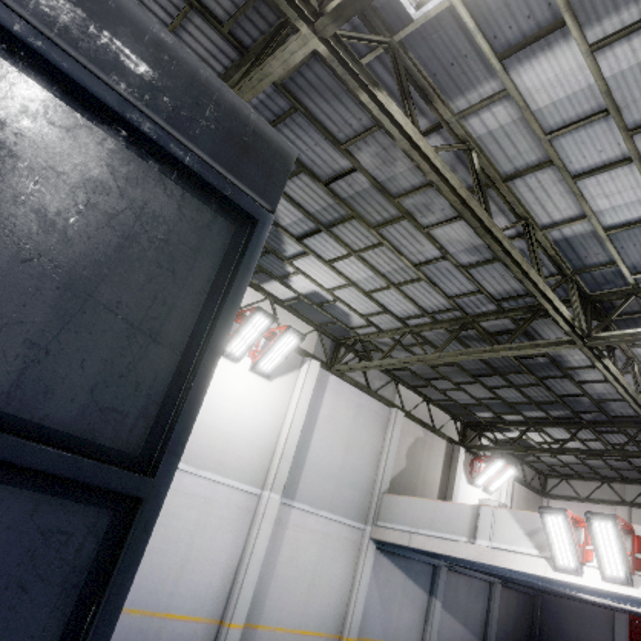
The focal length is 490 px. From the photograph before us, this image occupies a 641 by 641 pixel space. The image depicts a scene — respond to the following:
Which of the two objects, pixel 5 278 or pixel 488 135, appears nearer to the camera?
pixel 5 278

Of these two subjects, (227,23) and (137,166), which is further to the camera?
(227,23)

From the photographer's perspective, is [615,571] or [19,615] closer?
[19,615]

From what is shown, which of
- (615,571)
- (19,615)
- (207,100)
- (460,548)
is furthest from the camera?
(460,548)

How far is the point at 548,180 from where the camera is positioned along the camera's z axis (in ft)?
25.1

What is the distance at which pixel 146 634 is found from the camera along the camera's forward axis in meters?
10.5

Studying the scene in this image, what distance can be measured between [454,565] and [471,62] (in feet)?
54.7

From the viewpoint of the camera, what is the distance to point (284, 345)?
1295 cm

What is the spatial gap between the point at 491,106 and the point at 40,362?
23.1ft

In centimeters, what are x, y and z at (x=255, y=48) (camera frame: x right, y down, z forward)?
(-86, -373, 700)

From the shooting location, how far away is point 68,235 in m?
1.49

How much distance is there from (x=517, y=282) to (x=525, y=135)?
3.92 m

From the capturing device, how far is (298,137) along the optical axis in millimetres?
8451

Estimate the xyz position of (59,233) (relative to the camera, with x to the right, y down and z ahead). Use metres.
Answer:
(-0.74, -0.24, 1.47)

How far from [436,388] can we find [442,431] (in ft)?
8.22

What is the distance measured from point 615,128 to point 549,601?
21.8 m

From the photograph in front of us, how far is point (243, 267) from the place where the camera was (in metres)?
1.80

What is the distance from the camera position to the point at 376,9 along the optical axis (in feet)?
20.2

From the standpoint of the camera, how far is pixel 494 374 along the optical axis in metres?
14.6

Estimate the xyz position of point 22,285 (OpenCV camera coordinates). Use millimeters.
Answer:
(-795, -89, 1392)

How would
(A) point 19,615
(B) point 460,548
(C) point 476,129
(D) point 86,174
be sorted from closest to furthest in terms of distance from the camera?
(A) point 19,615
(D) point 86,174
(C) point 476,129
(B) point 460,548

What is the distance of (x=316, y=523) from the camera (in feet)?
45.4

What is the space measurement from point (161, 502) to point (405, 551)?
16.2m
